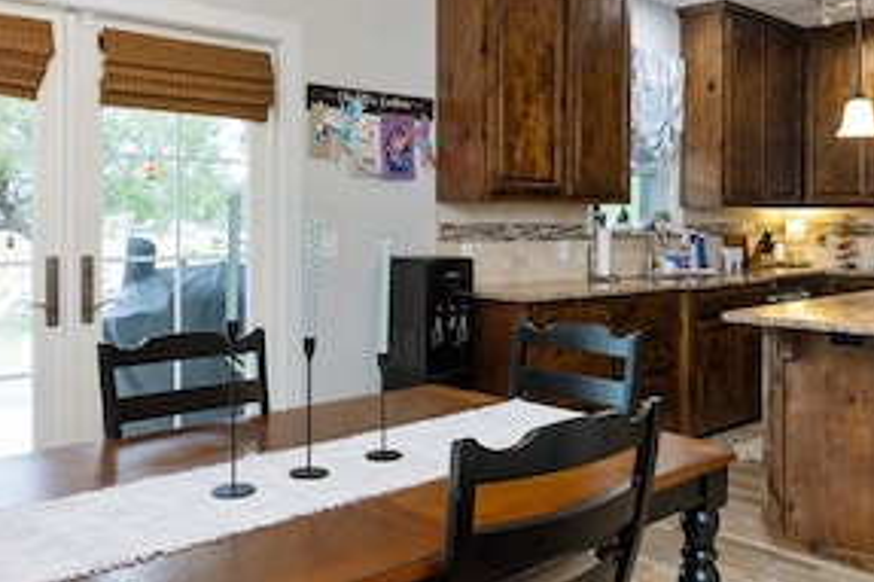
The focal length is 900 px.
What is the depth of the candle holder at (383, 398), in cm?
189.7
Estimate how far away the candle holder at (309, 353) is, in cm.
176.0
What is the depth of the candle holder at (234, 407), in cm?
164.9
